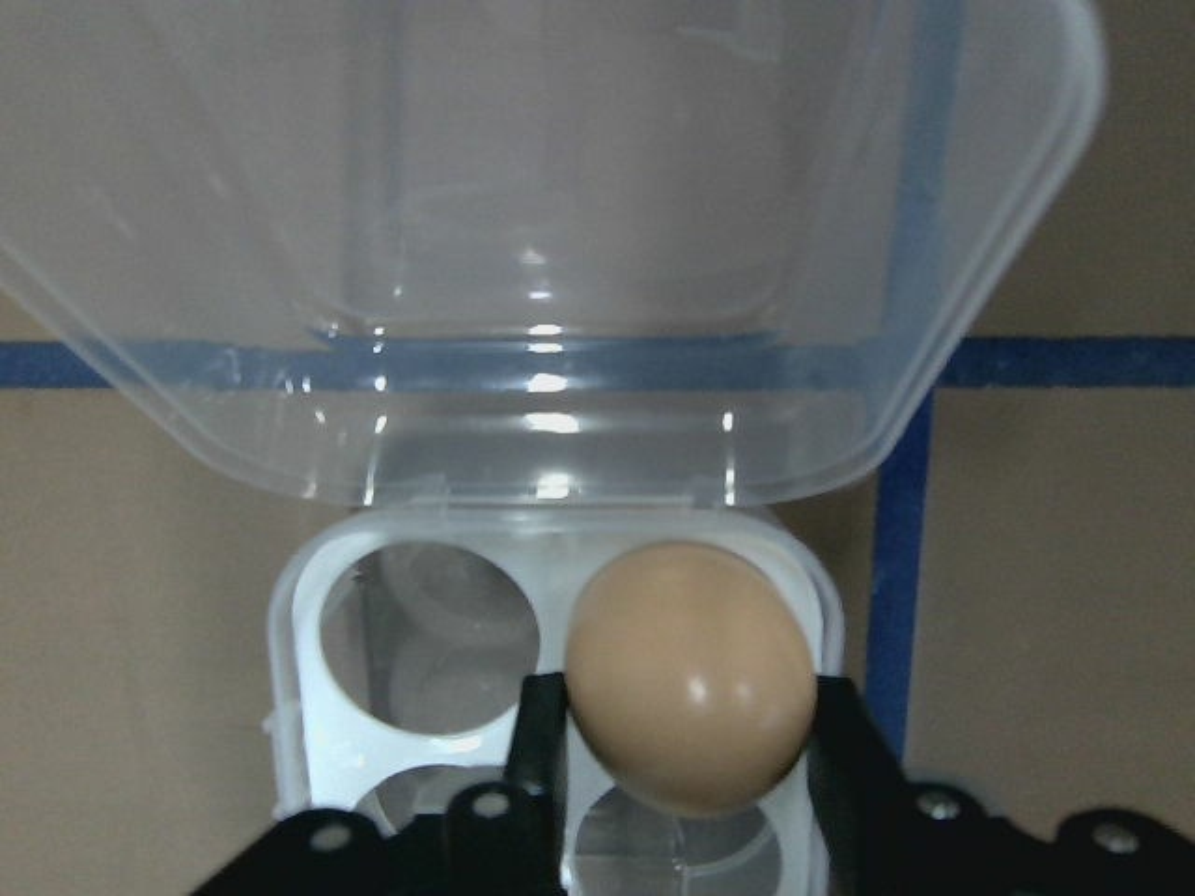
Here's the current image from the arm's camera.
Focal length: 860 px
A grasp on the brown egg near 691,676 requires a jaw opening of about 0.038 m.
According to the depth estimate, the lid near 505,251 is 0.173 m from the camera.
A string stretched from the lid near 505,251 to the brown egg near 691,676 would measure 0.092 m.
